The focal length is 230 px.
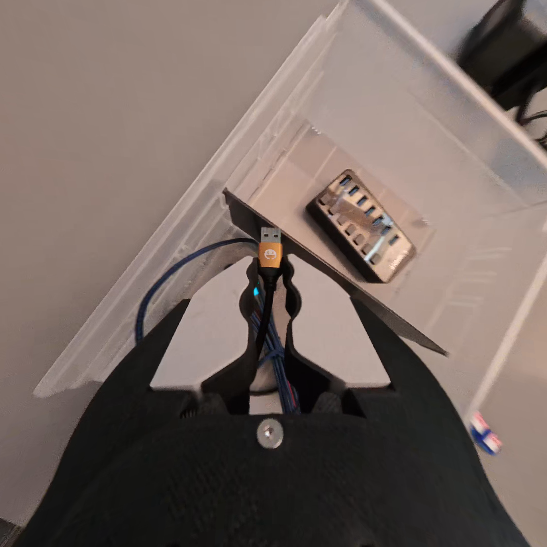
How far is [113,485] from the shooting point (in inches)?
1.69

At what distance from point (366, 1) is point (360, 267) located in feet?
0.607

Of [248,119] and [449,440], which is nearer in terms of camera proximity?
[449,440]

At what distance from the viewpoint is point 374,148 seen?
218mm

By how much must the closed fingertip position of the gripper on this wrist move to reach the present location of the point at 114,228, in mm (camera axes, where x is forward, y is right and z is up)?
(58, -139, 33)

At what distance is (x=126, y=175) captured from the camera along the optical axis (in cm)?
20.5

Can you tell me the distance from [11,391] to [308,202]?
12.03 inches

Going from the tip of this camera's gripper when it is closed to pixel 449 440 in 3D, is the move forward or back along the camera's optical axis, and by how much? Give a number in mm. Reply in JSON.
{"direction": "back", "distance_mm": 93}

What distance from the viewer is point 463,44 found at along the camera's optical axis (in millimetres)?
269

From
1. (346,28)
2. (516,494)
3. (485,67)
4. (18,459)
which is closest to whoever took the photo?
(346,28)

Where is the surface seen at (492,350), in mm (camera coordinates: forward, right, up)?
(150, 143, -50)

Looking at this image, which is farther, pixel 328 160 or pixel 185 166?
pixel 328 160

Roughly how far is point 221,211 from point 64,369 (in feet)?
0.399

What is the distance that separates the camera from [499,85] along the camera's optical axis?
25.8 centimetres

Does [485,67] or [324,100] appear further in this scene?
[485,67]

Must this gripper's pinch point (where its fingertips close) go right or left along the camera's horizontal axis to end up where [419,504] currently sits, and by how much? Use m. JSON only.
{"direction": "right", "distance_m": 0.027}

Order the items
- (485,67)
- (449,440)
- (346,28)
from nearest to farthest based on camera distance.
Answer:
(449,440)
(346,28)
(485,67)

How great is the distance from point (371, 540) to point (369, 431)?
17mm

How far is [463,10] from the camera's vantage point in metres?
0.269

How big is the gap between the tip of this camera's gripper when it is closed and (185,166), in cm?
14.1

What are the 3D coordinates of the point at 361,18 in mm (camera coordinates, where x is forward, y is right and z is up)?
(144, 55, 160)

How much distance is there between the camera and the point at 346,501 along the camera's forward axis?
0.041 metres

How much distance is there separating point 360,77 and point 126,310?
22.7 cm

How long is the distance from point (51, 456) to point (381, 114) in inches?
15.53

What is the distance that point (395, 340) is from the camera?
0.077 m

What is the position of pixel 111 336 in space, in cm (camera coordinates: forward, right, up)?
(12.9, -9.1, -3.6)

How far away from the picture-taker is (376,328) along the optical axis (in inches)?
3.19
